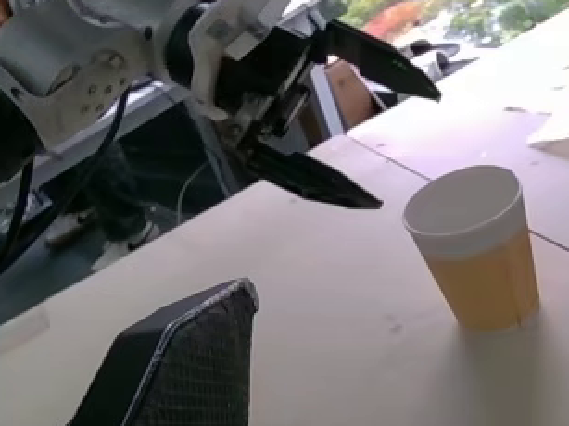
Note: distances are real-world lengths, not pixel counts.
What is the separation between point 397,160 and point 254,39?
1.179 ft

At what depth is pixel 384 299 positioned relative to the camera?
0.511 m

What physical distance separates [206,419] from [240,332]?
2.0 cm

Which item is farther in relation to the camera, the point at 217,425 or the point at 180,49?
the point at 180,49

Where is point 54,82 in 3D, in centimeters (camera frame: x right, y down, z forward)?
(-10.9, -6.3, 37.3)

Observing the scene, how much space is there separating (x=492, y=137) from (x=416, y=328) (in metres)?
0.258

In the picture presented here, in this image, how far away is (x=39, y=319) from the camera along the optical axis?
69.9 cm

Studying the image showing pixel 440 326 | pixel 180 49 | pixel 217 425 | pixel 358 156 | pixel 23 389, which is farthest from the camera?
pixel 358 156

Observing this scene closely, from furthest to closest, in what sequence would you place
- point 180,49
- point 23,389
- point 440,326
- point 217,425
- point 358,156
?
point 358,156
point 23,389
point 440,326
point 180,49
point 217,425

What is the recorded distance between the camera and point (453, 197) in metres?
0.430

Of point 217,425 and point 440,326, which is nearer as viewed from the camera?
point 217,425

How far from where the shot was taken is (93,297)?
69.5 centimetres

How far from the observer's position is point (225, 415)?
0.088 meters

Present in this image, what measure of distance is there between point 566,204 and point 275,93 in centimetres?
26.4

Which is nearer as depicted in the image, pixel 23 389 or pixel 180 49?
pixel 180 49

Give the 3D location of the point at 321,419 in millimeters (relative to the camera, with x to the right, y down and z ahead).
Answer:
(22, 123, 431)

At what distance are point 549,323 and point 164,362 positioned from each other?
39.2 centimetres

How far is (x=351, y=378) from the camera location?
1.485 feet

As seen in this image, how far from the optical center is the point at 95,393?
0.073 meters

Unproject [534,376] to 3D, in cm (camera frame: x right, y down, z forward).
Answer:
(14.0, 9.2, 39.2)

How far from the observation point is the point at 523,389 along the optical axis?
1.271 feet

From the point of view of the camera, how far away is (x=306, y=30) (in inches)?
15.21

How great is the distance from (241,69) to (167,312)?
0.958ft
